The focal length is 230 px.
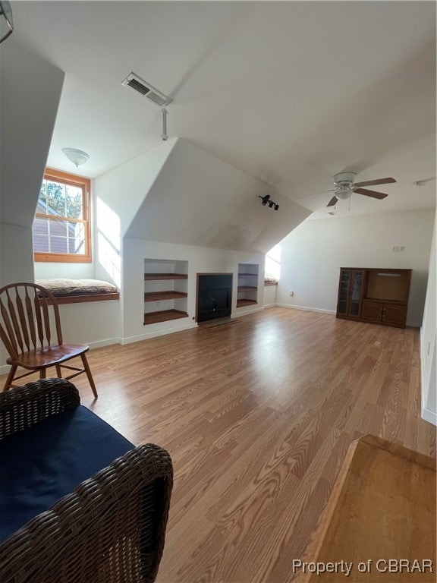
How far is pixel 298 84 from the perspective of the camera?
1.74 meters

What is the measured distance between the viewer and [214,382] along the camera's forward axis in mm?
2438

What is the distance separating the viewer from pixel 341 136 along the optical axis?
2381 mm

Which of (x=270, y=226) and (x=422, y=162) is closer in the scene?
(x=422, y=162)

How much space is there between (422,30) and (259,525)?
2.82 metres

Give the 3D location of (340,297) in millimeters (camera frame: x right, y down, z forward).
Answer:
(2977, 158, 5652)

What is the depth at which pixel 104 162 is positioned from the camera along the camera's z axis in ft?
10.3

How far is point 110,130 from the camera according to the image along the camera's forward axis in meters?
2.41

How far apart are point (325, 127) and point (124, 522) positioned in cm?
303

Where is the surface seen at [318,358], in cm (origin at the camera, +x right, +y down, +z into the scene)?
(137, 92, 317)

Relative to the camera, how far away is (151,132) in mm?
2408

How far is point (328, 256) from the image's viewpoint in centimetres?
620

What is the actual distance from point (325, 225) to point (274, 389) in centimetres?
527

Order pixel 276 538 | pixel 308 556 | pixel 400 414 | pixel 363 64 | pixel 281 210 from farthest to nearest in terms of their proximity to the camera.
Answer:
1. pixel 281 210
2. pixel 400 414
3. pixel 363 64
4. pixel 276 538
5. pixel 308 556

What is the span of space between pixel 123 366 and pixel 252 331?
8.06 feet

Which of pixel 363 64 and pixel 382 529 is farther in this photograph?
pixel 363 64

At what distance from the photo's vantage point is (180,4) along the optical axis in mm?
1234

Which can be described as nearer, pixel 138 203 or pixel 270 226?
pixel 138 203

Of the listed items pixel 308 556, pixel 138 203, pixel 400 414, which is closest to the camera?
pixel 308 556

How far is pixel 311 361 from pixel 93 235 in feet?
12.7

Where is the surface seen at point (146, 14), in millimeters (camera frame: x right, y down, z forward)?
(-401, -1548, 1294)

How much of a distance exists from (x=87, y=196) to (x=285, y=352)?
397 centimetres

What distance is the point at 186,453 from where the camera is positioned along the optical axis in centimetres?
153
